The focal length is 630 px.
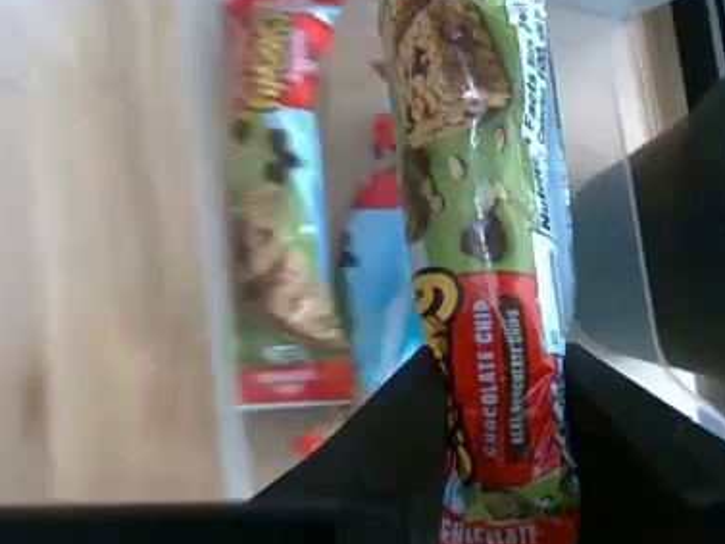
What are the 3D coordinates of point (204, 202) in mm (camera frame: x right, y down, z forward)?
(-49, -22, 205)

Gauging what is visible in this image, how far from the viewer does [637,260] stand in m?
0.21

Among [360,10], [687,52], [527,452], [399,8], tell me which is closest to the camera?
[527,452]

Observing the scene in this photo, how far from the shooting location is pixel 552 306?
0.09 m

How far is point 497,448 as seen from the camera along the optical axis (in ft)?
0.27

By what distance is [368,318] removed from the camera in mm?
187

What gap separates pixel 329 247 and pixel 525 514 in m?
0.12

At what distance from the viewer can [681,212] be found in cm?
18.1

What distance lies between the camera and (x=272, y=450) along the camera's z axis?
20.1cm

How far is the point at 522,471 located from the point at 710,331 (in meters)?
0.13

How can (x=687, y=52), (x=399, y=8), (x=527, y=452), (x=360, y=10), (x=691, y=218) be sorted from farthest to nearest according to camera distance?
(x=687, y=52), (x=360, y=10), (x=691, y=218), (x=399, y=8), (x=527, y=452)

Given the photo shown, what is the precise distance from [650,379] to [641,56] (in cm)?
15.1

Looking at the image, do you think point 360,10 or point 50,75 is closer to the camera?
point 50,75

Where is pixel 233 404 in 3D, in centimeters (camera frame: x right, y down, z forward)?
(-3.9, 4.1, 20.0)

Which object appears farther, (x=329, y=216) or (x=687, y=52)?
(x=687, y=52)

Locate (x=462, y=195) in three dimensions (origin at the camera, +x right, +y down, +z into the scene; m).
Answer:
(0.015, -0.011, 0.091)

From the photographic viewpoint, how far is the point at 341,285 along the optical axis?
0.611ft

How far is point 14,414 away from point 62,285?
0.121 ft

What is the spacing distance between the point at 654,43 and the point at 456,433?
10.62 inches

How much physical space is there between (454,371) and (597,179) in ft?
0.60

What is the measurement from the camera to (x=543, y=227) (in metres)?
0.09

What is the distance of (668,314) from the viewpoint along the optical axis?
0.20 meters

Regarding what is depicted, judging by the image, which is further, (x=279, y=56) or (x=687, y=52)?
(x=687, y=52)
